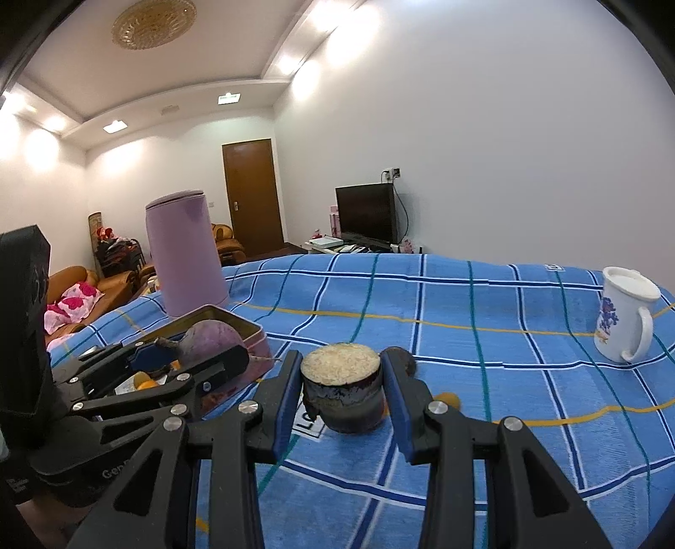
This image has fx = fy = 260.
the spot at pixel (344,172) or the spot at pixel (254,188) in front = spot at pixel (344,172)
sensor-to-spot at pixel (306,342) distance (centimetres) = 31.7
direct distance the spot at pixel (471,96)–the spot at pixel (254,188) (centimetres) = 383.3
